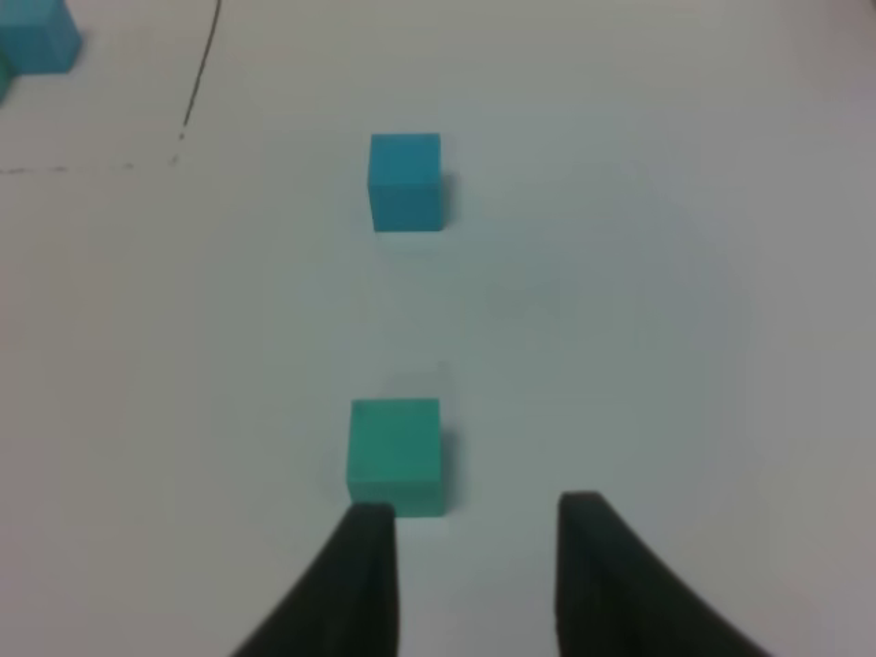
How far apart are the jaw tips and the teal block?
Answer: 23.5 centimetres
